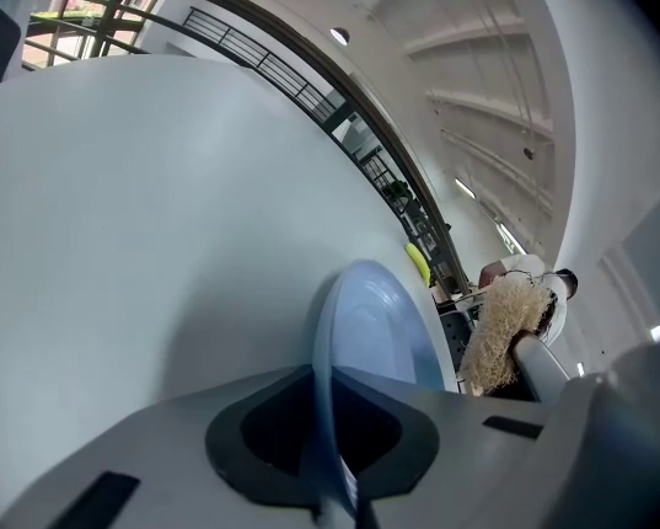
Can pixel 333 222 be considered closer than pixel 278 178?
No

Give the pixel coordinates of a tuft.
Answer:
(497,325)

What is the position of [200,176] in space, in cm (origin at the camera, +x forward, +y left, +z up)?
(11.8, 9.8, 7.0)

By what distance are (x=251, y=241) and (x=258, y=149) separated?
15.4 centimetres

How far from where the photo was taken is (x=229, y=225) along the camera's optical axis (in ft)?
0.40

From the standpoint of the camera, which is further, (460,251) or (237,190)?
(460,251)

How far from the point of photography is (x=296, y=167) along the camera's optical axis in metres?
0.27

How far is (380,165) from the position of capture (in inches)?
215.34

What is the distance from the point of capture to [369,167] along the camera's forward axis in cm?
565.9

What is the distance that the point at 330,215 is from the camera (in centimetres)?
27.3

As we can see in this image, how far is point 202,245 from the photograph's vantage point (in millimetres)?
98

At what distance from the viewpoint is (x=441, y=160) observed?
5.22 m

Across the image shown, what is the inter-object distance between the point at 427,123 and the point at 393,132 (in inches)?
235.37

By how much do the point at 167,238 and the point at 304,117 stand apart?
68.1cm

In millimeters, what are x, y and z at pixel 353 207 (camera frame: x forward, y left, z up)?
(398, -51, 124)

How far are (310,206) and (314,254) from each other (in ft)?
0.26

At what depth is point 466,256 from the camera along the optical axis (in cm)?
500.5

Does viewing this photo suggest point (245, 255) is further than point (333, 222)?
No
